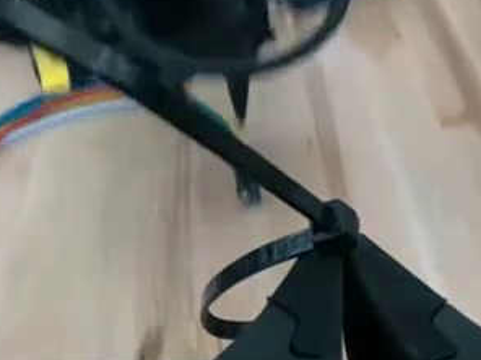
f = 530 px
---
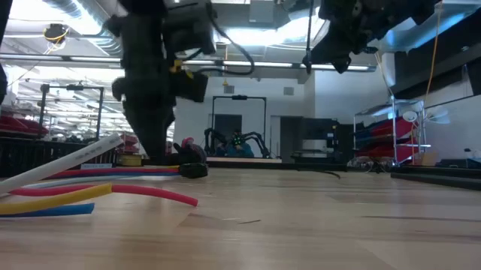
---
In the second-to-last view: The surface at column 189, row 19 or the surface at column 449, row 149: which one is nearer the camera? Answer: The surface at column 189, row 19 is closest.
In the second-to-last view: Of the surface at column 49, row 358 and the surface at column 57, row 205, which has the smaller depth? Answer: The closer one is the surface at column 49, row 358.
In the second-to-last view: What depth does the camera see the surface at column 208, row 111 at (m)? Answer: Looks like 0.407 m.
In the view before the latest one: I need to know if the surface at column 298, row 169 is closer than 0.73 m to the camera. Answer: Yep.
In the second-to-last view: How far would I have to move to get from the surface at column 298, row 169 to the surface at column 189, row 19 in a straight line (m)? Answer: 0.150 m
